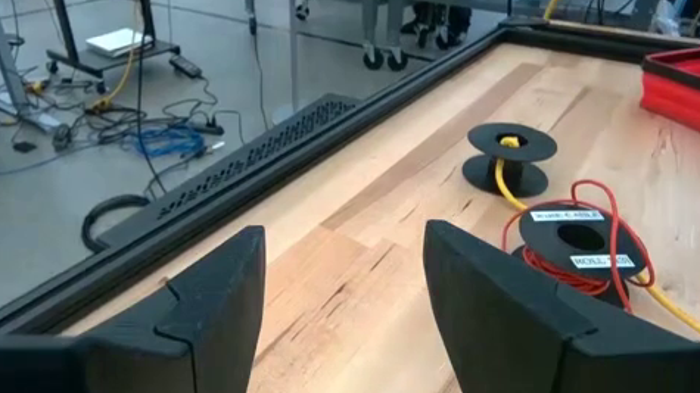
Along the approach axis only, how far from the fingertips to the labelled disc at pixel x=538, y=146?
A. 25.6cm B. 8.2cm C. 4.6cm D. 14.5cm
A. 25.6cm

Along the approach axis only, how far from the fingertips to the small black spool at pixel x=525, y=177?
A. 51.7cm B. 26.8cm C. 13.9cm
B. 26.8cm

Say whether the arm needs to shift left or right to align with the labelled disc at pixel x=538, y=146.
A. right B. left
A. right

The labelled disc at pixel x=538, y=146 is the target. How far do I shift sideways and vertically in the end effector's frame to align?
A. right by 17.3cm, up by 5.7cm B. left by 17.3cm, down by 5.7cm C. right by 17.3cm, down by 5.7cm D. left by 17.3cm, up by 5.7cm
C. right by 17.3cm, down by 5.7cm

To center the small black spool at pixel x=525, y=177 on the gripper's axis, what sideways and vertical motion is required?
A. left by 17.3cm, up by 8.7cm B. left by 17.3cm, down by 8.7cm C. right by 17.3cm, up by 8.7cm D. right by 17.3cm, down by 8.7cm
D. right by 17.3cm, down by 8.7cm

